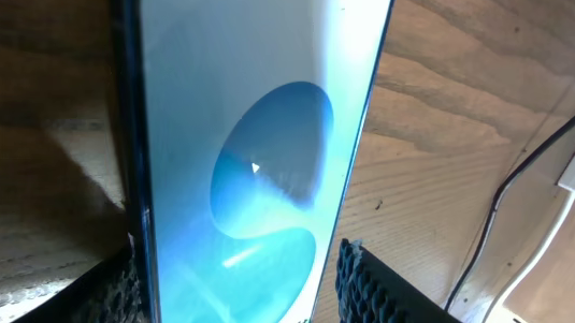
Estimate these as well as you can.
<question>For alignment with the phone at x=249, y=26, how should the TCP move sideways and vertically in the tool frame? Round it.</question>
<answer>right: 0 cm; up: 6 cm</answer>
<question>What depth does the camera see the phone at x=249, y=26 at? Round it.</question>
<answer>7 cm</answer>
